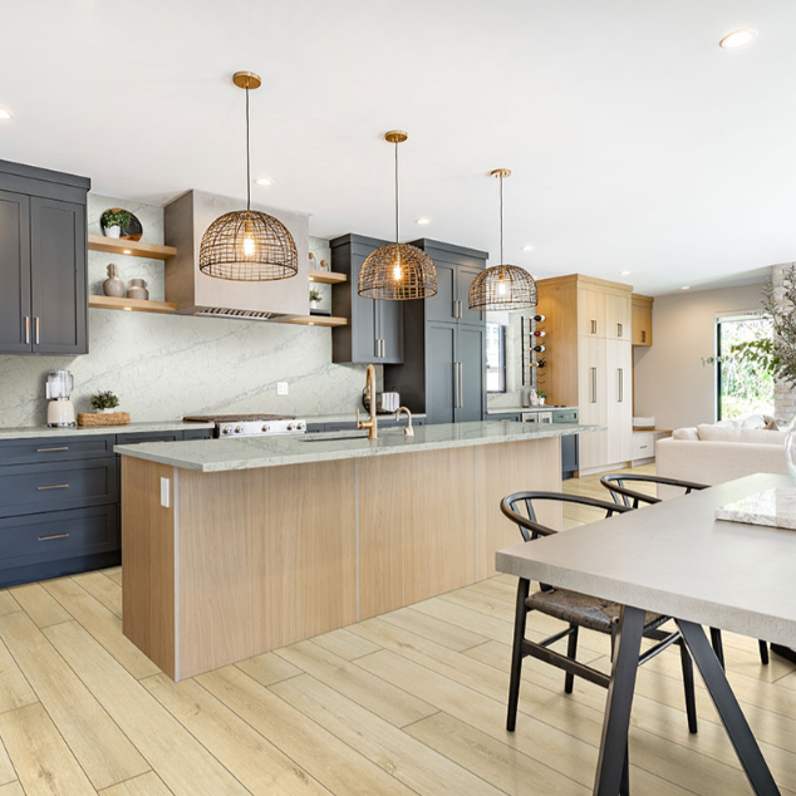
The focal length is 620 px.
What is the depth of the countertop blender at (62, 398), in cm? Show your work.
Endpoints: (58, 370), (61, 427)
True size ~ 39.6 cm
Size in pixels = sqrt((61 - 58)**2 + (427 - 370)**2) = 57 px
Distance = focal length * true size / size in pixels = 620 * 39.6 / 57 = 430.7 cm
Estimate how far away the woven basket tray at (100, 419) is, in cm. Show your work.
Endpoints: (76, 420), (130, 418)
True size ~ 36.8 cm
Size in pixels = sqrt((130 - 76)**2 + (420 - 418)**2) = 54 px
Distance = focal length * true size / size in pixels = 620 * 36.8 / 54 = 422.5 cm
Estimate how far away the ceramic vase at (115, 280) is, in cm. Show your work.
Endpoints: (114, 263), (114, 297)
True size ~ 24.6 cm
Size in pixels = 297 - 263 = 34 px
Distance = focal length * true size / size in pixels = 620 * 24.6 / 34 = 448.6 cm
